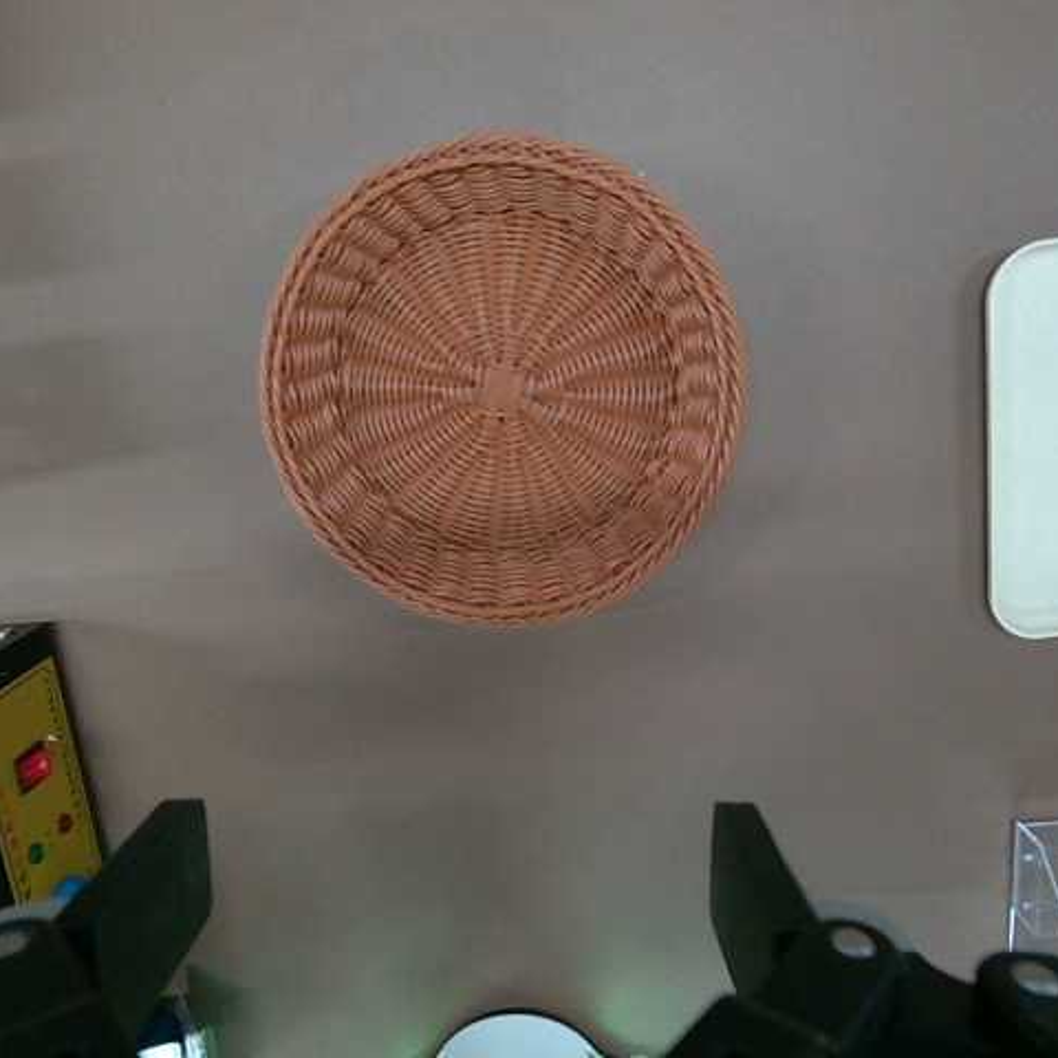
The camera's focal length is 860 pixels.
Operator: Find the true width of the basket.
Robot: 0.288 metres.
